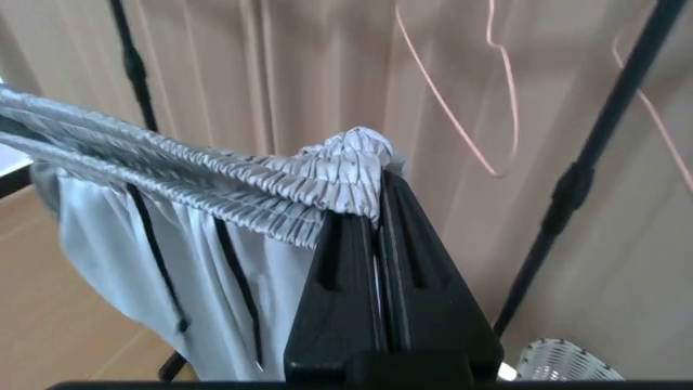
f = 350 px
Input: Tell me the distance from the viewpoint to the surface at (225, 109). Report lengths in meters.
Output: Roughly 0.782 m.
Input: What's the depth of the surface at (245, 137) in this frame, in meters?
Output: 0.813 m or so.
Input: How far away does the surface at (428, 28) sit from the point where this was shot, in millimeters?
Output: Roughly 550 mm from the viewpoint.
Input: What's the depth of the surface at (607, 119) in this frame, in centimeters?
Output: That's 32.7 cm.
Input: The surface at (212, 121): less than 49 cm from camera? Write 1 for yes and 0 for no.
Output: 0
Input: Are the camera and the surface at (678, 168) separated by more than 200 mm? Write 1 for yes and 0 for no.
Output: 1
